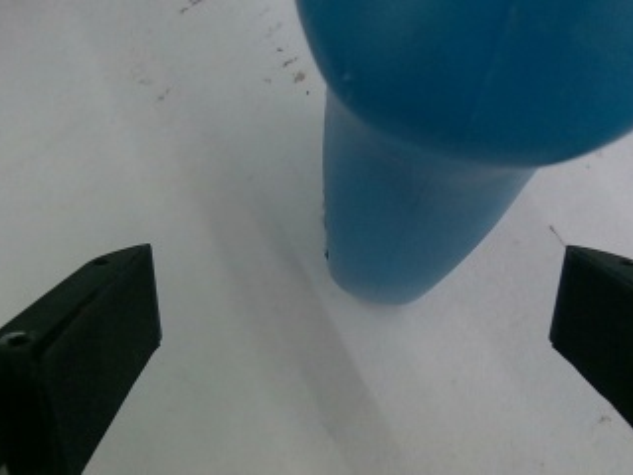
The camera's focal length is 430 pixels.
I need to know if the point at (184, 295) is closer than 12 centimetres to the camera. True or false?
False
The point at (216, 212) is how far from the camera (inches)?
7.6 inches, roughly.
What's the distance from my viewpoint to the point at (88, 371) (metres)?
0.069 metres from the camera.
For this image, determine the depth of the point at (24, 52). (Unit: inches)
Estimated at 8.8 inches.
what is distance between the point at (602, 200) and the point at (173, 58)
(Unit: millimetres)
Best guess: 213 millimetres.
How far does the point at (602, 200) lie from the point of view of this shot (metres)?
0.186 metres.
